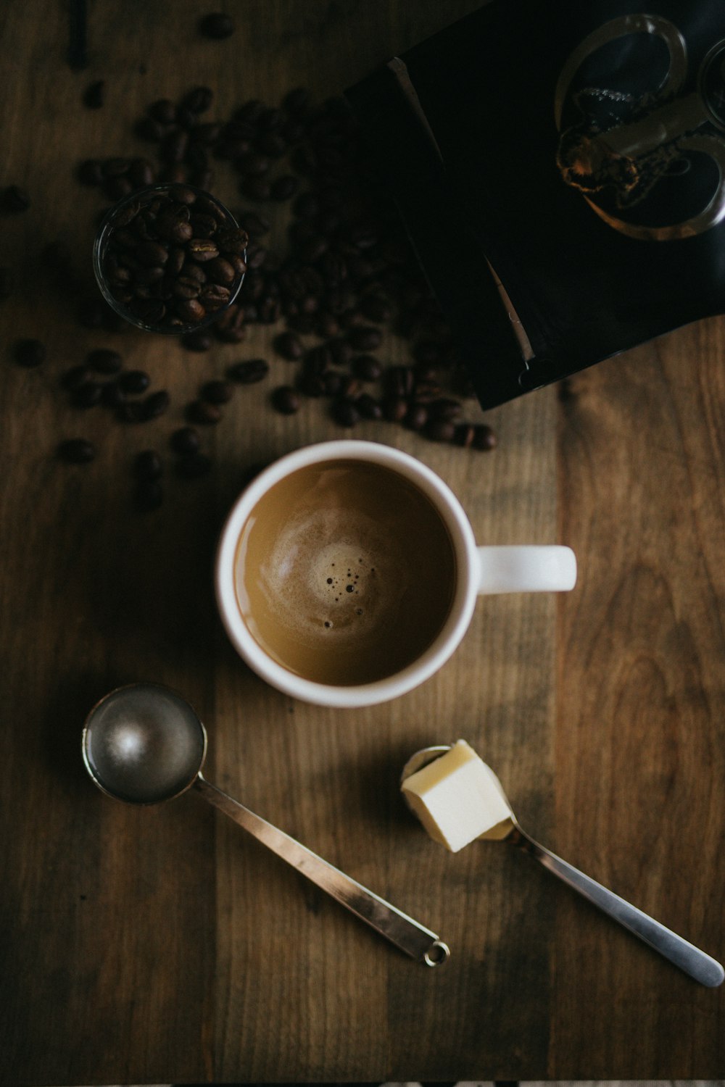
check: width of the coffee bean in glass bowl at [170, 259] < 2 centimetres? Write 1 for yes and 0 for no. 0
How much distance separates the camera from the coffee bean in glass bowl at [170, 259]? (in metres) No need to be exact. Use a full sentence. The distance between the lens and the coffee bean in glass bowl at [170, 259] is 0.41 metres.
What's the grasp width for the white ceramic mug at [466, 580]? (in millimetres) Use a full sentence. To fit around the white ceramic mug at [466, 580], the fingers should spread 83 millimetres.
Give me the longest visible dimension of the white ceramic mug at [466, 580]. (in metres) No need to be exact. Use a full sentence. Judging from the image, the white ceramic mug at [466, 580] is about 0.12 metres long.
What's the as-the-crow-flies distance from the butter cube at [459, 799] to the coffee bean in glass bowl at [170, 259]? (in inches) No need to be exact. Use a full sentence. The segment joining the butter cube at [459, 799] and the coffee bean in glass bowl at [170, 259] has a length of 9 inches.
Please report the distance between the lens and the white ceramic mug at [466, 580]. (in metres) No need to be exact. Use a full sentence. Measured from the camera, the white ceramic mug at [466, 580] is 0.39 metres away.
